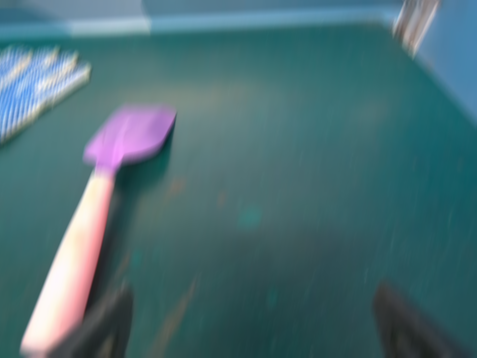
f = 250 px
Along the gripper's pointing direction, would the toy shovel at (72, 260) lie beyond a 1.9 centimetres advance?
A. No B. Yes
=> B. Yes
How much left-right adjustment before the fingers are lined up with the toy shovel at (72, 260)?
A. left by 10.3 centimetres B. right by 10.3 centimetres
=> A. left by 10.3 centimetres
